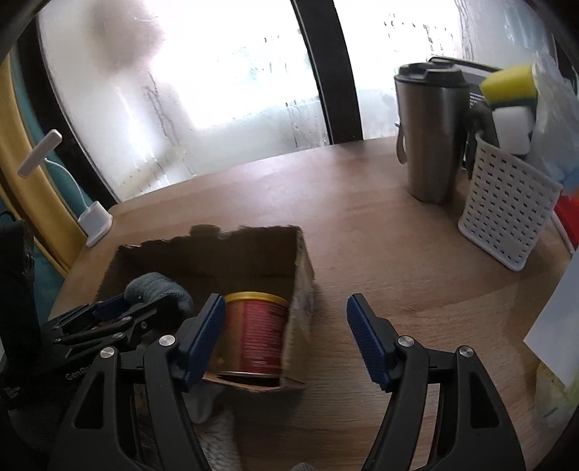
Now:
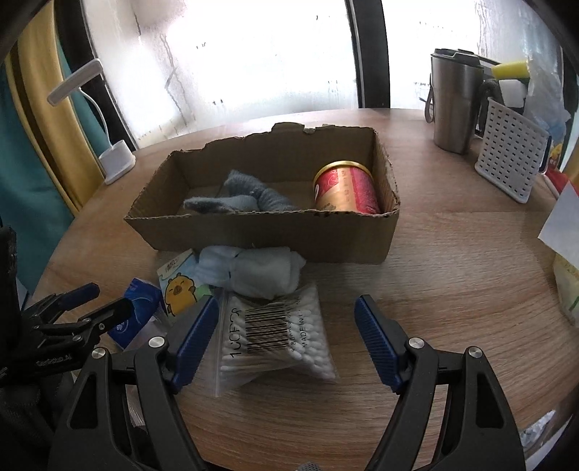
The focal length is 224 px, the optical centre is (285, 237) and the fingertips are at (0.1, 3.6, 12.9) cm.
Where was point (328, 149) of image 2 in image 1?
[245, 255]
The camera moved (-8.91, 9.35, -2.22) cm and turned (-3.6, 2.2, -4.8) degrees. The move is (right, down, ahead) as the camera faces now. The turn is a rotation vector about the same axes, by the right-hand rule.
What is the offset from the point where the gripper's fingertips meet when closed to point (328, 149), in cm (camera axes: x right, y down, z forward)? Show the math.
Same point in image 1: (245, 255)
Lens distortion: small
With the camera's turn undone = (245, 255) rotated by (3.6, -2.2, 4.8) degrees = (235, 237)
Shift in x = 235 - 328 = -93 px
Pixels from centre = 235 - 285 = -50 px
Depth = (focal length · move right - pixels from centre · move ahead) / shift = (224 · (-8.91) - (-50) · (-2.22)) / (-93) = (-1995.84 - 111) / (-93) = -2106.84 / (-93) = 22.7 cm
Right of the camera ≈ 4.7 cm
Down from the camera ≈ -9.6 cm
From the fingertips = (right, down, depth) - fingertips = (4.7, -9.6, 22.7) - (0.1, 3.6, 12.9) = (4.6, -13.2, 9.8) cm
Would the fingertips close on that exact spot? no
